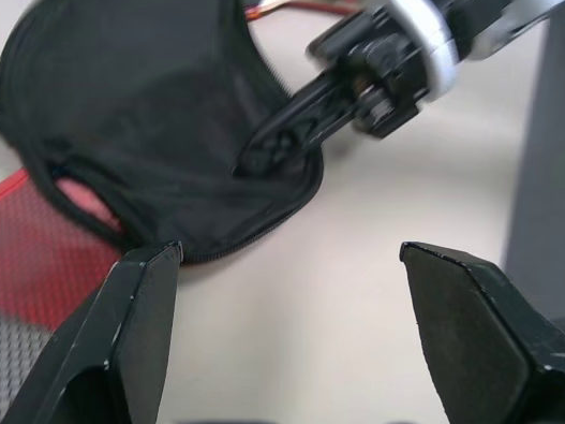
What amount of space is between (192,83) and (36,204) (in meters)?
0.135

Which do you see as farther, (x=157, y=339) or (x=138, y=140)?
(x=138, y=140)

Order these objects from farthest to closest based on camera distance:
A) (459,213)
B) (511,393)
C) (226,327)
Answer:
(459,213) > (226,327) > (511,393)

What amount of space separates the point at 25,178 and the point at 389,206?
0.705ft

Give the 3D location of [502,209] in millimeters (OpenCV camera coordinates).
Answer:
(139, -1, 274)

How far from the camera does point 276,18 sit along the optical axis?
433 millimetres

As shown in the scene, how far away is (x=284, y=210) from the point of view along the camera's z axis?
0.799 ft

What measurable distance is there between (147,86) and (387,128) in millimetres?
166

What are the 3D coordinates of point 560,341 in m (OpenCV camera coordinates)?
(0.041, 0.019, 0.064)

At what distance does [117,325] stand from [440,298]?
62 millimetres

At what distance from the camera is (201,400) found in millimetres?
175

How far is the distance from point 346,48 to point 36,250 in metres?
0.182

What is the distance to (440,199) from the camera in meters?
0.274

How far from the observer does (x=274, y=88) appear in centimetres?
31.6

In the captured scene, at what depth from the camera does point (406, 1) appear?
196mm

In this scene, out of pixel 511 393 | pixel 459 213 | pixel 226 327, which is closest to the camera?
pixel 511 393

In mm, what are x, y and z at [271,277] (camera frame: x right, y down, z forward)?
(-6, 34, 221)

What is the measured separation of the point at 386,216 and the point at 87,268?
0.558 feet

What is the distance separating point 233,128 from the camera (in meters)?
0.279

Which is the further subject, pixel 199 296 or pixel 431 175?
pixel 431 175

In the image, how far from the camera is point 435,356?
0.087m

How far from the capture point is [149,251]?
8.7 cm

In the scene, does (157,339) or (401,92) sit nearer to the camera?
(157,339)
